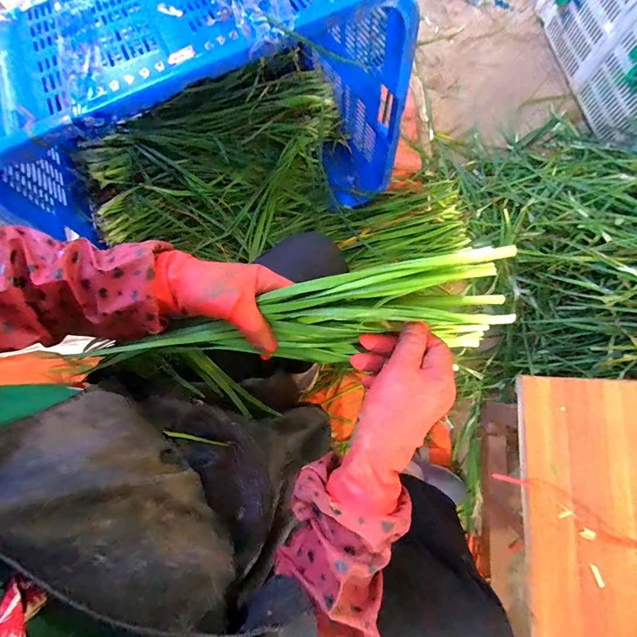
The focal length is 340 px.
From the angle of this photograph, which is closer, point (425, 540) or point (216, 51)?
point (216, 51)

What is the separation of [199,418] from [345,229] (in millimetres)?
597

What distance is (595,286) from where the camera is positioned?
2.299 feet

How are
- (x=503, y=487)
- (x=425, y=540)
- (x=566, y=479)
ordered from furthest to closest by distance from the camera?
(x=503, y=487)
(x=425, y=540)
(x=566, y=479)

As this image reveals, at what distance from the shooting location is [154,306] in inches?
11.79

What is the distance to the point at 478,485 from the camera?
0.762 meters

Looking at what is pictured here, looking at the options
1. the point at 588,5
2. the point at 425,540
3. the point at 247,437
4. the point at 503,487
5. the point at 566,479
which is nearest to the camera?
the point at 247,437

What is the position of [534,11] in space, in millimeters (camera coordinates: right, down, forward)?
(624, -885, 973)

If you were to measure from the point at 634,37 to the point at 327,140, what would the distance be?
69.5 cm

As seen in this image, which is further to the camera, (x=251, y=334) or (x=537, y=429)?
(x=537, y=429)

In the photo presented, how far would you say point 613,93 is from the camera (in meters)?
0.813

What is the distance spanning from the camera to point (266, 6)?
0.450 m

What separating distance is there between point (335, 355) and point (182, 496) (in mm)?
181

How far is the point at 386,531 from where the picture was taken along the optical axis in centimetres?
24.7

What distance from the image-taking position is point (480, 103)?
37.64 inches

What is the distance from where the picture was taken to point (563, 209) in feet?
2.427

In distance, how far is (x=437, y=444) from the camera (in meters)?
0.792

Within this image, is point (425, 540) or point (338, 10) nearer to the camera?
point (338, 10)

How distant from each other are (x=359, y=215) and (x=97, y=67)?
0.568 meters

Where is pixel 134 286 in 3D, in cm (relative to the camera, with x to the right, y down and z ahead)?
(-16.0, -2.8, 29.4)

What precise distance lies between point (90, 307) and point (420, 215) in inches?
28.94

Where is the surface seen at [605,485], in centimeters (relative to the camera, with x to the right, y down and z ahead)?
(42.5, 24.7, 50.1)

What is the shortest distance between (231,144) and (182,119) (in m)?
0.111
